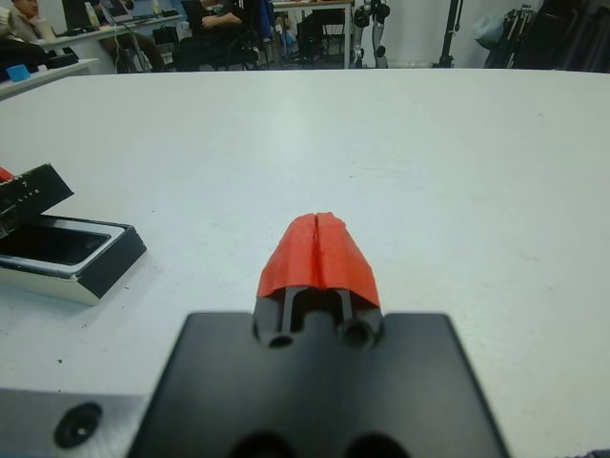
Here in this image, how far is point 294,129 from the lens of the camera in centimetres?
37.2

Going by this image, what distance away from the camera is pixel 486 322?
0.455 feet

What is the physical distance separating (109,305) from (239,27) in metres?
2.52

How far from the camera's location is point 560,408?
0.11 m

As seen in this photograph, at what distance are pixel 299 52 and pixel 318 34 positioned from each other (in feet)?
0.78

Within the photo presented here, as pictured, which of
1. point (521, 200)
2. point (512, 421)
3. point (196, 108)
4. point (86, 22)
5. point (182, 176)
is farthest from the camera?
point (86, 22)

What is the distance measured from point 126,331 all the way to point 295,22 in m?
3.36

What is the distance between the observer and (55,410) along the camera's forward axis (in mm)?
117

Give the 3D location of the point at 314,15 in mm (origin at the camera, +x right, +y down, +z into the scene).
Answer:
(-2, -2121, 2590)

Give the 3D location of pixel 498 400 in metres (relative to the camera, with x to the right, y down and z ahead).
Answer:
(0.073, 0.061, 0.112)

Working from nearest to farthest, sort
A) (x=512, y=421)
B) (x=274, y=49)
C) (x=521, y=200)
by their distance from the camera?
(x=512, y=421) → (x=521, y=200) → (x=274, y=49)

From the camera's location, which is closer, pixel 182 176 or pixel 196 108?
pixel 182 176

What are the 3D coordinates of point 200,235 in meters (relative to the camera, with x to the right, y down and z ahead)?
(-0.082, -0.009, 0.205)

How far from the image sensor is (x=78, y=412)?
0.383 ft

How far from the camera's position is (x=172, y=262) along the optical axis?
18.4 centimetres

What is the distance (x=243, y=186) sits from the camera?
0.26 metres

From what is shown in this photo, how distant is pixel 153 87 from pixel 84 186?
0.45 meters

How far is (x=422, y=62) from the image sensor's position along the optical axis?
268.9cm

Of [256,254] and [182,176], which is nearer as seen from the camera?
[256,254]

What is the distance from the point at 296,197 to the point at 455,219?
123mm

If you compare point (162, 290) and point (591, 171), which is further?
point (591, 171)

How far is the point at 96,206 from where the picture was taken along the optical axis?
0.24m

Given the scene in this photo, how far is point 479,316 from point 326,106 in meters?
0.40
